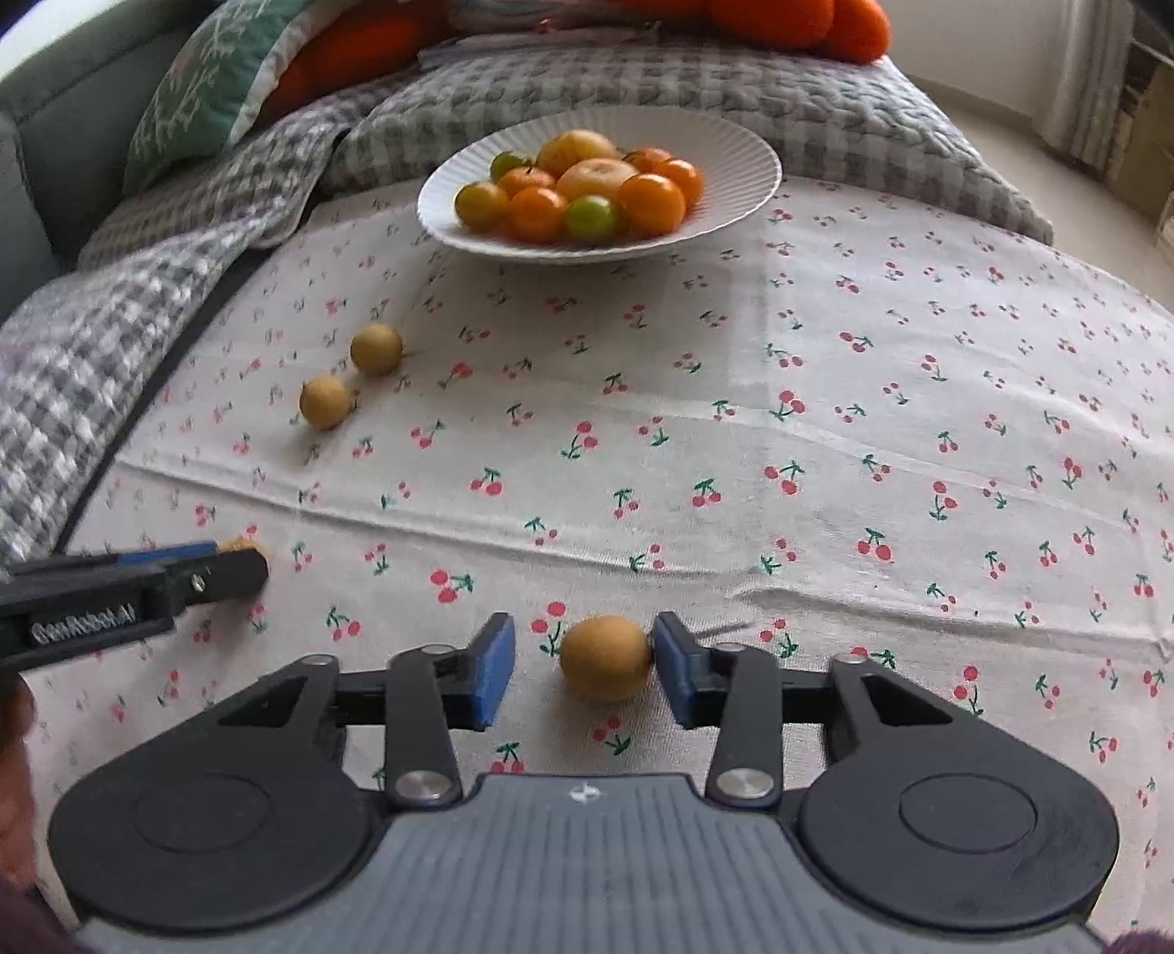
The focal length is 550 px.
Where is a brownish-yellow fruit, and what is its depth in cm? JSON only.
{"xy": [605, 654], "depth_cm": 15.1}
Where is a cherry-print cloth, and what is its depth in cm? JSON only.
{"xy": [878, 425], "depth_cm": 20.9}
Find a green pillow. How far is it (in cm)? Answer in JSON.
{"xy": [205, 104], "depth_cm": 34.0}
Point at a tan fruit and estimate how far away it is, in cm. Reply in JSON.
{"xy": [572, 147], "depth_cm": 27.2}
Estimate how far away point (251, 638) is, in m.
0.19
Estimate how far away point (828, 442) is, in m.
0.21
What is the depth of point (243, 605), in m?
0.20
